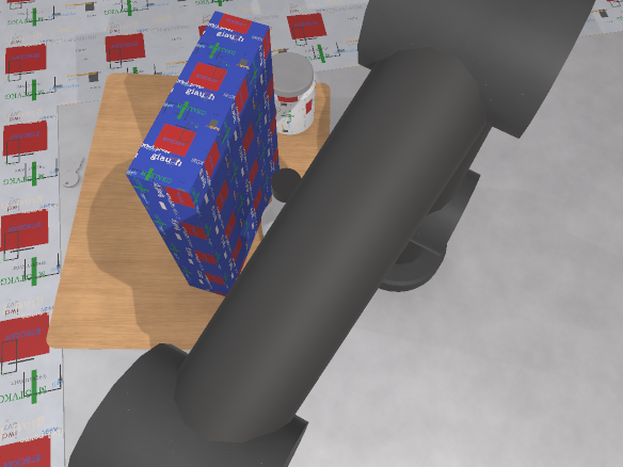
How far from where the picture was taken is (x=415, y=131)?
0.307m

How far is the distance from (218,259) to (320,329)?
1.041 feet

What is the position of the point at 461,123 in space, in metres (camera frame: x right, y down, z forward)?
(0.085, -0.062, 0.312)

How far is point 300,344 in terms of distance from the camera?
0.328 meters

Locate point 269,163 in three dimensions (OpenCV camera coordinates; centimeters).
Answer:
(-5.4, -9.0, 72.8)

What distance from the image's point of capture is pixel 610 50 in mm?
927

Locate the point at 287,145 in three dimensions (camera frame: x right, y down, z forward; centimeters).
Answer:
(-3.5, -13.1, 83.8)

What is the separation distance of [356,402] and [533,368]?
0.763ft

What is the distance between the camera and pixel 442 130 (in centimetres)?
30.8

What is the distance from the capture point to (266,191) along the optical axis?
0.760 metres

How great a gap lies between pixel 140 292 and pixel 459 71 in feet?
1.842

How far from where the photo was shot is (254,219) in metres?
0.742

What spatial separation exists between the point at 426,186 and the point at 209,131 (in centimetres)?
24.0

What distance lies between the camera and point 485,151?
0.841 metres

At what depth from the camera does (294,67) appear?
0.764m

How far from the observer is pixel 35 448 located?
1.505 metres

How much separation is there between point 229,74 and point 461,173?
9.00 inches
